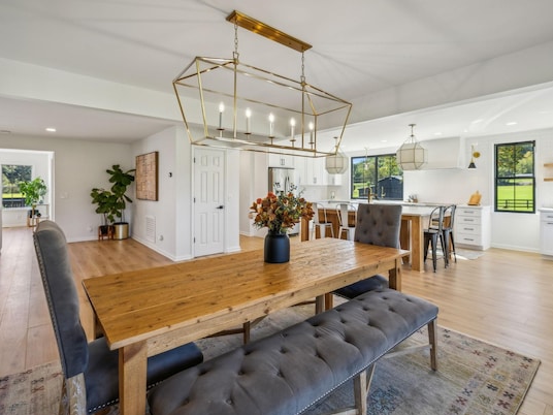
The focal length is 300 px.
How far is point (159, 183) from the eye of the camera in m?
5.94

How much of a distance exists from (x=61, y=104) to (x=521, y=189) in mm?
7804

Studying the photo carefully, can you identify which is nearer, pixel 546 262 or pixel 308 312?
pixel 308 312

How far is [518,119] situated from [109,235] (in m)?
8.68

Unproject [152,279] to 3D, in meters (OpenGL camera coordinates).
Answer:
(-0.73, -0.42, -1.85)

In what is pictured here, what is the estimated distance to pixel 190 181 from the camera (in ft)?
17.5

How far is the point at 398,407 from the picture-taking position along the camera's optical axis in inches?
68.8

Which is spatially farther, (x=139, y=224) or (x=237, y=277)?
(x=139, y=224)

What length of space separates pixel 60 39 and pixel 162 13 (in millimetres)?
1070

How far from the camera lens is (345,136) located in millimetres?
6410

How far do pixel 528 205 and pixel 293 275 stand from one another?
20.9 ft

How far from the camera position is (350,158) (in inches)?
358

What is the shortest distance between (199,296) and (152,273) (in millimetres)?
573

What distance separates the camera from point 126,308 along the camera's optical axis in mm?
1432

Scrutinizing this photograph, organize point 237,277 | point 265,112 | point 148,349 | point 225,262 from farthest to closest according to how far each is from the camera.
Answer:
point 265,112 > point 225,262 > point 237,277 > point 148,349

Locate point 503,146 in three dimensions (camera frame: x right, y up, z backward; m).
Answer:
(4.85, 1.31, -6.09)

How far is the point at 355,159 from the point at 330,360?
8.22 metres

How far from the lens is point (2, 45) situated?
108 inches

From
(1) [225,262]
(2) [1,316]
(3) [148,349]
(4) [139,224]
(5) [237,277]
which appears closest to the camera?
(3) [148,349]

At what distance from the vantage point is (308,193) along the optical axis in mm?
8801

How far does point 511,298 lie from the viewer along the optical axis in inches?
131

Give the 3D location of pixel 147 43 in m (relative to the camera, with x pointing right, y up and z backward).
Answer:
(-1.12, 1.43, -2.69)

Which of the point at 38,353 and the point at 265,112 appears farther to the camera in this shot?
the point at 265,112
